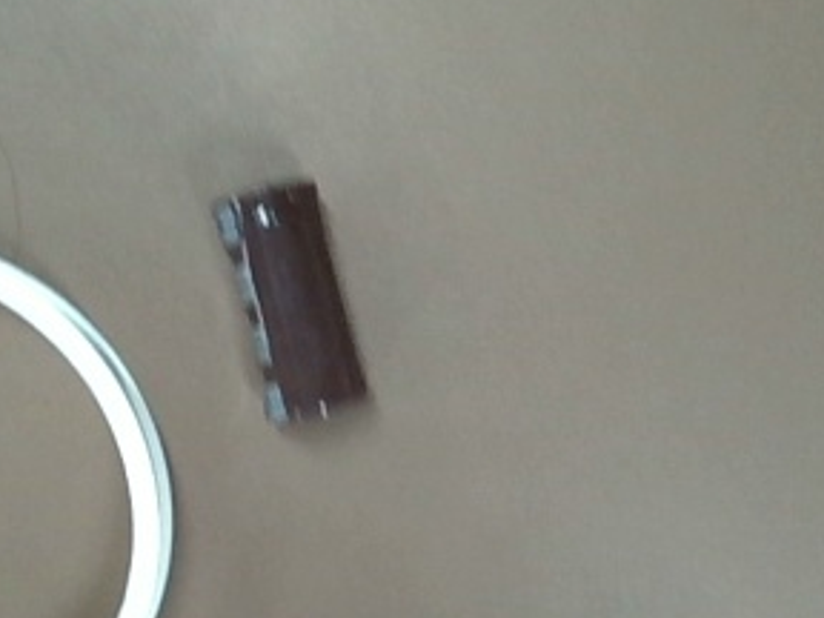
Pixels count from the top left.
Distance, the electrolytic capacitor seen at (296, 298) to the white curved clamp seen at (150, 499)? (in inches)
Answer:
2.7
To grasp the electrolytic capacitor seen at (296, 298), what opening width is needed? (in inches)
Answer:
1.0
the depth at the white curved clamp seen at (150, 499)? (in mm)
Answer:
305
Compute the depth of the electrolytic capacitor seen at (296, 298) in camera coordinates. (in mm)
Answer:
294
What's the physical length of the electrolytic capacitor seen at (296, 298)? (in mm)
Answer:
64
